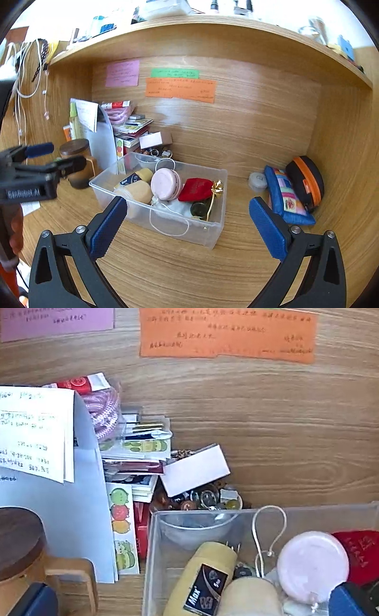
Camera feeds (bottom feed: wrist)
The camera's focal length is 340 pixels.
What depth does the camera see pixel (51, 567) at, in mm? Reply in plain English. The distance from the camera to pixel (51, 567) is 227 mm.
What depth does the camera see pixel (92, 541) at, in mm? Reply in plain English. The distance from the camera to pixel (92, 541) is 321 mm.
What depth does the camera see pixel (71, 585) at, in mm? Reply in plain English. The distance from the camera to pixel (71, 585) is 331 mm.
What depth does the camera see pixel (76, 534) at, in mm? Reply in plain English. The distance from the camera to pixel (76, 534) is 318 mm.
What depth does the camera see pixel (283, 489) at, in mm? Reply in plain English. The distance from the camera to pixel (283, 489) is 449 mm.
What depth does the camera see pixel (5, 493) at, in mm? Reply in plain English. The distance from the camera to pixel (5, 493) is 302 mm.
